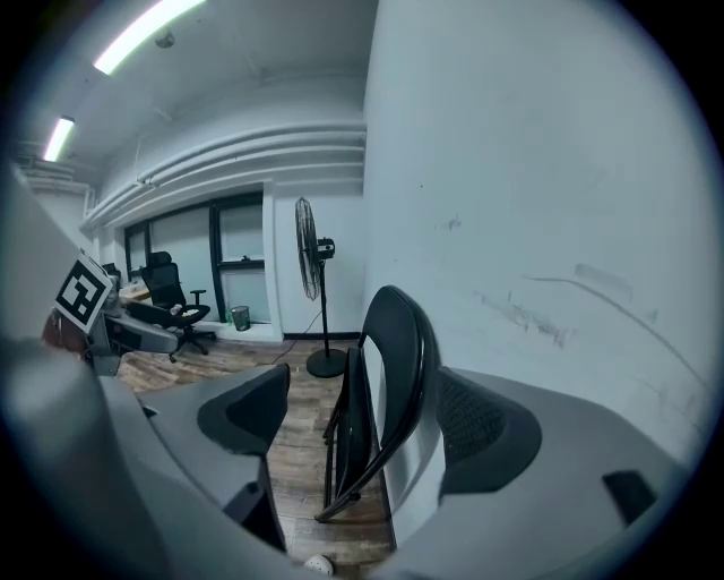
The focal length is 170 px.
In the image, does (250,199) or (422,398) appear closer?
(422,398)

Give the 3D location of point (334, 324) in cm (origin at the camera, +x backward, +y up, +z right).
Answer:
(-186.8, -42.2, -30.9)

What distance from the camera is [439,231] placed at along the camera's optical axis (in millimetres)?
231

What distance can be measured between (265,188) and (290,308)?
4.286 feet

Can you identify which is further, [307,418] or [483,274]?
[307,418]

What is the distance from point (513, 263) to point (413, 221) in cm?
24.9

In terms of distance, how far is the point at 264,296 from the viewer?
1.976 metres

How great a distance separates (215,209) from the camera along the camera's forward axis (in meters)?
1.684

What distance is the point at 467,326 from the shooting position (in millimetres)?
169

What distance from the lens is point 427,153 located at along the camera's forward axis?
0.241m

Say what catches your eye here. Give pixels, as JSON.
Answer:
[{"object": "chair", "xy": [385, 385]}]

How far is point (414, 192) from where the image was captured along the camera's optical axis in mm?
315

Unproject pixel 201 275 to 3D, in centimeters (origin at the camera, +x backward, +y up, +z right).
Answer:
(-184.9, 14.9, -220.2)

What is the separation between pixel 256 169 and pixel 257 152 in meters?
0.290

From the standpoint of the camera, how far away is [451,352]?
0.195m

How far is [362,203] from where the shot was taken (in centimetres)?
159.8

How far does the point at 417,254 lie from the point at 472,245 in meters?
0.152
